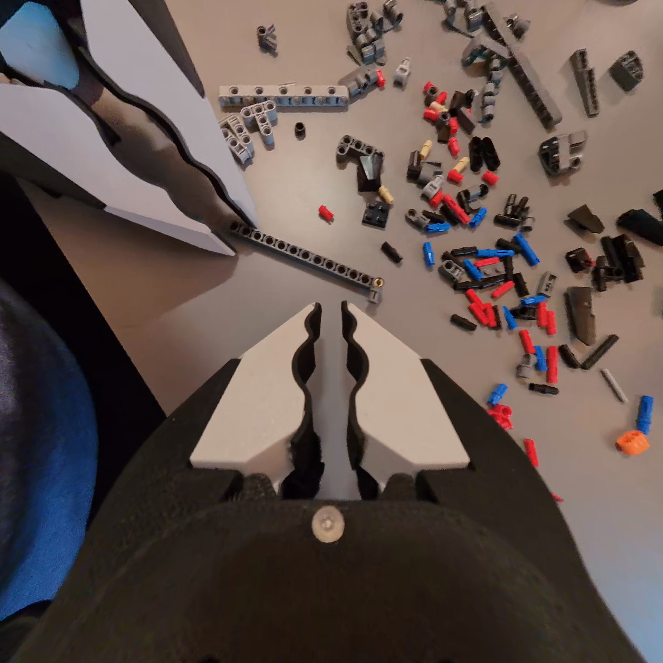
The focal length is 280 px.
What's the camera's distance to the connector near column 375, row 296?
A. 36 cm B. 17 cm
B.

What's the 3D distance the light grey beam near column 283, row 95 to the connector near column 375, row 296?
A. 15 cm B. 27 cm C. 49 cm D. 88 cm
A.

depth from camera for the point at column 455, row 206
A. 10 cm B. 18 cm
B.

Estimate depth: the table near column 414, row 332.
A. 11 cm B. 18 cm
B.

What's the 3D distance the point at column 366, row 375 to the table near column 414, row 332?
A. 5 cm B. 10 cm
B.

Compared to the point at column 366, row 375, how much farther from the lens is the light grey beam near column 283, row 95?
A. 19 cm B. 10 cm C. 2 cm D. 5 cm
B.

Which is farther away in this picture, the point at column 470, row 466 or the point at column 659, row 148?
A. the point at column 659, row 148 B. the point at column 470, row 466
A.

Q: distance between the point at column 30, row 570 and the point at column 616, row 303?
A. 12 cm B. 23 cm C. 43 cm D. 80 cm
C.

